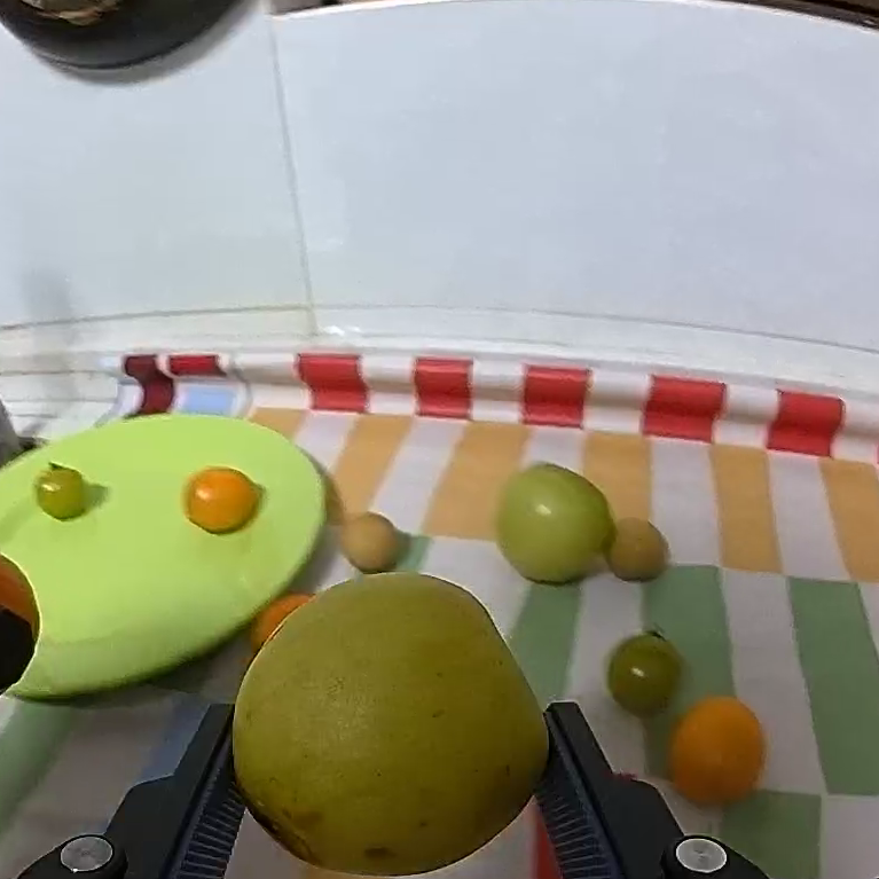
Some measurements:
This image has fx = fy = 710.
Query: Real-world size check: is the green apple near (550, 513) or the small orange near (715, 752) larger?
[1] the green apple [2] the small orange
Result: 1
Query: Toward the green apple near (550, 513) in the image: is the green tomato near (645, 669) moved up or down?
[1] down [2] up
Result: 2
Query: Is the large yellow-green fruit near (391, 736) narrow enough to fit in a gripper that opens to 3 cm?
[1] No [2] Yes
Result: 1
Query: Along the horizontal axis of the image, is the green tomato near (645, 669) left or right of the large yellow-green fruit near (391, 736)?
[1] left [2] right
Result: 2
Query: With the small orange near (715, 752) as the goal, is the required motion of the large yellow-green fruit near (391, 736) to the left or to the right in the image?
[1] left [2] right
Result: 2
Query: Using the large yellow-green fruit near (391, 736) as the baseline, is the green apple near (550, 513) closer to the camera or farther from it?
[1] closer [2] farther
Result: 2
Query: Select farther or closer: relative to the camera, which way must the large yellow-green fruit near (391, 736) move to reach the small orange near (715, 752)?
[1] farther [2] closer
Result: 1
